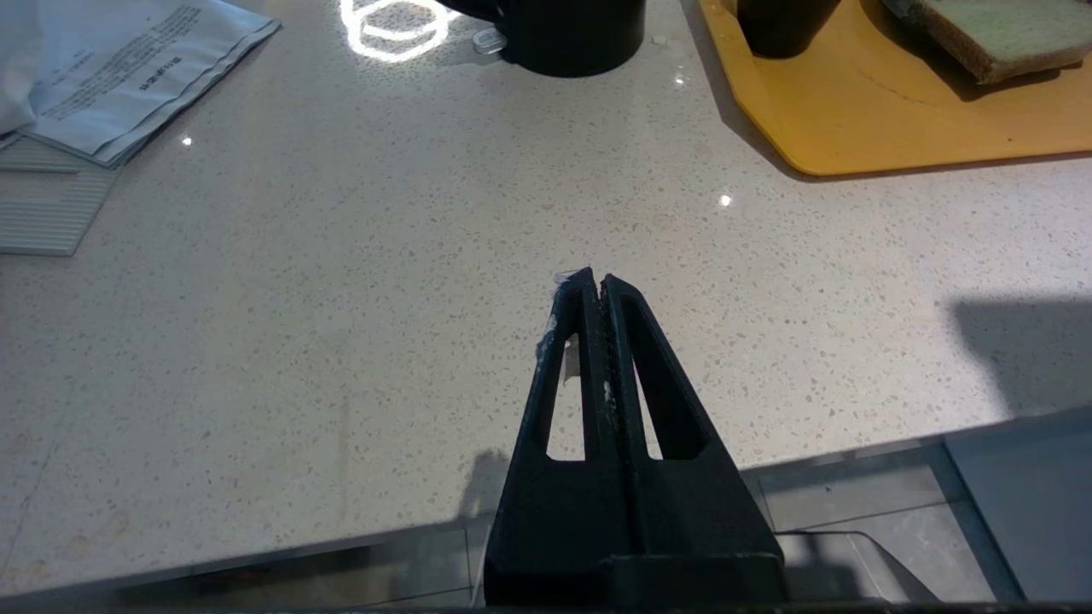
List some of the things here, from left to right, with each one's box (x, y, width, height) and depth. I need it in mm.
- white ribbed tray: [0, 137, 117, 119], 427 mm
- yellow tray: [700, 0, 392, 176], 467 mm

